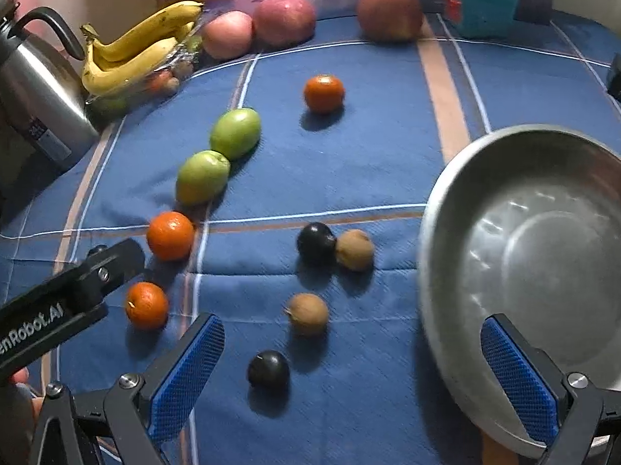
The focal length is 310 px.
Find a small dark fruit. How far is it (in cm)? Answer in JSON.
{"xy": [317, 239], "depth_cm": 18.8}
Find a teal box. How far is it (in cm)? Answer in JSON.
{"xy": [480, 2], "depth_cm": 24.9}
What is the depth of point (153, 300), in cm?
18.0
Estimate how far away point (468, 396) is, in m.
0.13
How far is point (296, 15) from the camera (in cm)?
28.6
